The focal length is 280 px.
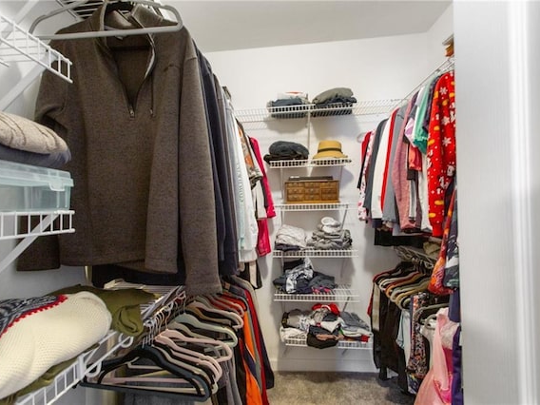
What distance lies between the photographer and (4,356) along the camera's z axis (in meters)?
0.40

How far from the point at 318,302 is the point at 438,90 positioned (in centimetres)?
166

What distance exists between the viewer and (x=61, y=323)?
531mm

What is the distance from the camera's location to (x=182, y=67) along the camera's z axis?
2.60 ft

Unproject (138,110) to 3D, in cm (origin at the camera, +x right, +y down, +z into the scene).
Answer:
(-39, -27, 81)

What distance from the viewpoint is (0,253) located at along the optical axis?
26.9 inches

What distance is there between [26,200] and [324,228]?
1.81 metres

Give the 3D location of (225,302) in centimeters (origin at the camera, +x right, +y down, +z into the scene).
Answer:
(-22, 50, 138)

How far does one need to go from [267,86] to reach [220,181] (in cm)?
169

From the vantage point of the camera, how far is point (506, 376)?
1.15ft

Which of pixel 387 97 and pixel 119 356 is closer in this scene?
pixel 119 356

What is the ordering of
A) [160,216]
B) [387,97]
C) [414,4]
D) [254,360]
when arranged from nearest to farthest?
[160,216] < [254,360] < [414,4] < [387,97]

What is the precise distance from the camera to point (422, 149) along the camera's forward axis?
1.26 m

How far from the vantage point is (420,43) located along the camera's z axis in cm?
217

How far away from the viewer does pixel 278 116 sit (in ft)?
7.15

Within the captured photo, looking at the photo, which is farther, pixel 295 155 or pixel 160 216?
pixel 295 155

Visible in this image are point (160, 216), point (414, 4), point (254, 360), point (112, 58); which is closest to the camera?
point (160, 216)

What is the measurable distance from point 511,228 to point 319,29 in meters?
2.15

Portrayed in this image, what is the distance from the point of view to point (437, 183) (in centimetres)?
111

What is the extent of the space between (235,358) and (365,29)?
2.32 m

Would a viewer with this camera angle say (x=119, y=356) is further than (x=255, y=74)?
No

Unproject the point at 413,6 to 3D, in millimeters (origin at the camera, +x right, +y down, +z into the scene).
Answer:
(930, -1282, 1853)

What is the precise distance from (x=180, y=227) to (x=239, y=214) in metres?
0.40
